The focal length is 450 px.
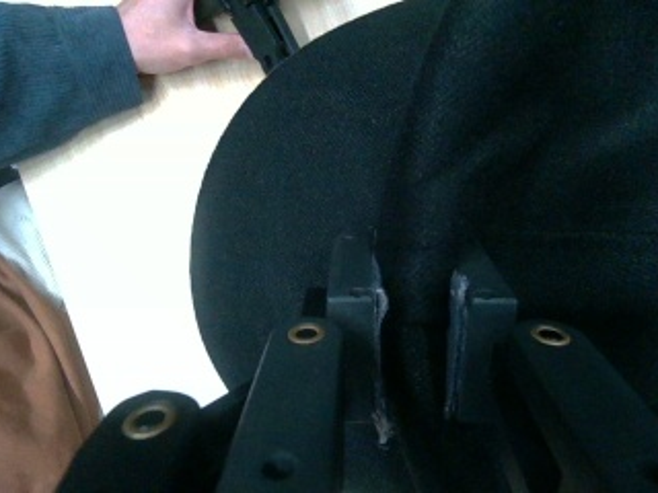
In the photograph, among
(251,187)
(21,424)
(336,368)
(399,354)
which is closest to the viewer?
(336,368)

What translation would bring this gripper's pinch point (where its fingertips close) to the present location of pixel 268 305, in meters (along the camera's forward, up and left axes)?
(0.029, -0.012, 0.035)

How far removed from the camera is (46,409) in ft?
1.301

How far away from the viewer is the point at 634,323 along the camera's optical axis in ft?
0.313

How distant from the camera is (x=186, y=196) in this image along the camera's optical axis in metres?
0.410

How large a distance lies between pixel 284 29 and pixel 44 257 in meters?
0.306

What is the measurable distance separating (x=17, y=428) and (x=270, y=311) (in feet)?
1.180

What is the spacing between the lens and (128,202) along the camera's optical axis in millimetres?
410

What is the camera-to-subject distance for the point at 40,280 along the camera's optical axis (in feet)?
1.432

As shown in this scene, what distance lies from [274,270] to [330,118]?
4.9 centimetres

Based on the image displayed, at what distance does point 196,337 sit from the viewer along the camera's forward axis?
0.396 m

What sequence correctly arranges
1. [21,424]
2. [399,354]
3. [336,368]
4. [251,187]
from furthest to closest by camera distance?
1. [21,424]
2. [251,187]
3. [399,354]
4. [336,368]

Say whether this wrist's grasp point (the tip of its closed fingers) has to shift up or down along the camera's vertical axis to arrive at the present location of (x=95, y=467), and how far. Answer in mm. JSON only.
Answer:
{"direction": "down", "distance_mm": 19}

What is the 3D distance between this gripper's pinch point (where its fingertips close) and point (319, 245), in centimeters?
3.0

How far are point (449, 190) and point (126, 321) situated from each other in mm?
373

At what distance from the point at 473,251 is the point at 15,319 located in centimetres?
46.0

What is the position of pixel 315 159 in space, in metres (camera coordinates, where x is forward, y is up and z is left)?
(0.134, 0.026, 0.004)

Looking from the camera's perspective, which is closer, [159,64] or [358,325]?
[358,325]

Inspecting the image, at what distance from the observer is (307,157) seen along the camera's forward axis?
0.135m

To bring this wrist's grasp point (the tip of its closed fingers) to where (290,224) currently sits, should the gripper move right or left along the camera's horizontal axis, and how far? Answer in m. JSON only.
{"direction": "left", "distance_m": 0.027}

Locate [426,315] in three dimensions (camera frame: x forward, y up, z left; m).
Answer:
(0.090, -0.014, -0.020)

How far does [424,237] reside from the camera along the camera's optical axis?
9.1cm

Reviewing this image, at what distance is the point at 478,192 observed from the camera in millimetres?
96

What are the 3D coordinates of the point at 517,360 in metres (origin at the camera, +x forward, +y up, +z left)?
(0.067, -0.018, -0.029)

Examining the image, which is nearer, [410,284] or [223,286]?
[410,284]

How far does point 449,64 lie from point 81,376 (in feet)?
1.437

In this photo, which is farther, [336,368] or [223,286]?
[223,286]
